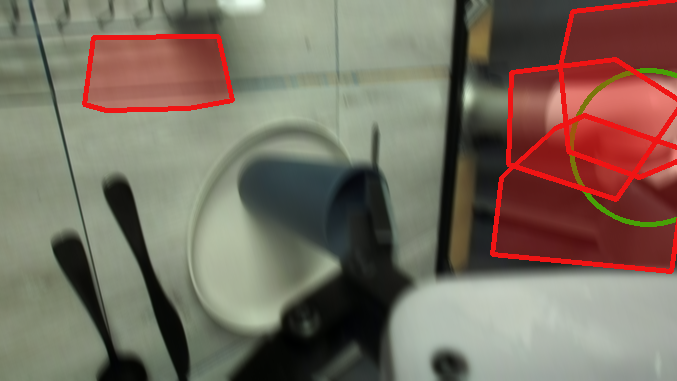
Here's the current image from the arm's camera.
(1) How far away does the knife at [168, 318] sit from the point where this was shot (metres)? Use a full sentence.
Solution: In camera coordinates, the knife at [168, 318] has a depth of 0.390 meters.
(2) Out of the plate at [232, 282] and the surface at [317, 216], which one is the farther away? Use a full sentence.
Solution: Ranking the plate at [232, 282] and the surface at [317, 216] by depth, the farther comes out as the plate at [232, 282].
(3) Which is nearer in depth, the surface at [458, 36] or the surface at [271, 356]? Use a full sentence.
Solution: Depth-wise, of the surface at [458, 36] and the surface at [271, 356], the nearer is the surface at [271, 356].
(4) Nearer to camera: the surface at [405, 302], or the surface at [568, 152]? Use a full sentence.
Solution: Of the surface at [568, 152] and the surface at [405, 302], the one nearer the lens is the surface at [405, 302].
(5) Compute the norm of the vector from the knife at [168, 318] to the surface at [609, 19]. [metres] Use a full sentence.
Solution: The real-world distance between the knife at [168, 318] and the surface at [609, 19] is approximately 1.037 meters.
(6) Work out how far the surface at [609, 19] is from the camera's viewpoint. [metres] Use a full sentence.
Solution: The photo places the surface at [609, 19] at a depth of 0.847 meters.
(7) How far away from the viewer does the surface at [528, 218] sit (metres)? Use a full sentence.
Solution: The range from the camera to the surface at [528, 218] is 0.993 meters.
